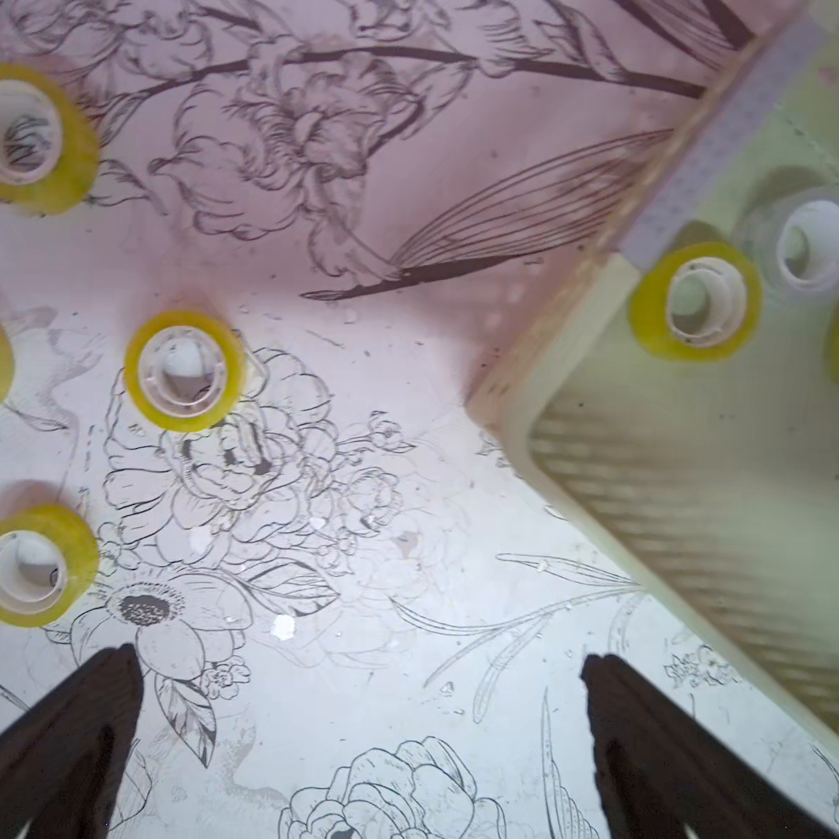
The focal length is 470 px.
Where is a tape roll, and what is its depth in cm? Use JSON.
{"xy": [26, 144], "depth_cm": 19.7}
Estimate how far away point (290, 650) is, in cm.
22.8
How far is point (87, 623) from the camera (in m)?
0.222
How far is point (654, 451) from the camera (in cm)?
22.4
